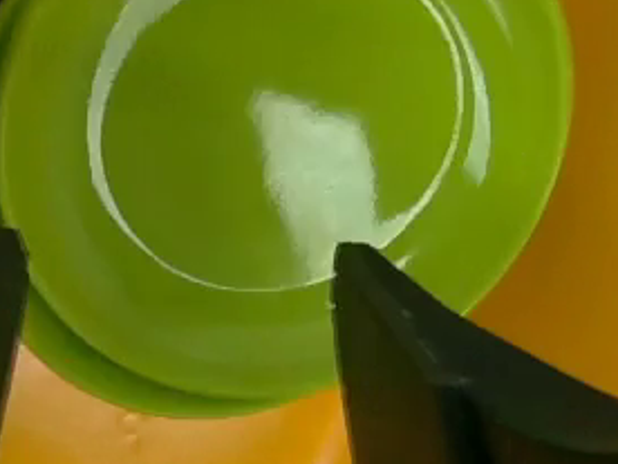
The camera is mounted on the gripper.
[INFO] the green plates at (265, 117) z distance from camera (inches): 9
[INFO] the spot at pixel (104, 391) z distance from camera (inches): 10
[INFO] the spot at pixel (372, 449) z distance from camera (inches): 5
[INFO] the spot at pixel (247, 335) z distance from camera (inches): 10
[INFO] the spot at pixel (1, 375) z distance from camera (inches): 5
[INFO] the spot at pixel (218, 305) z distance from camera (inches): 10
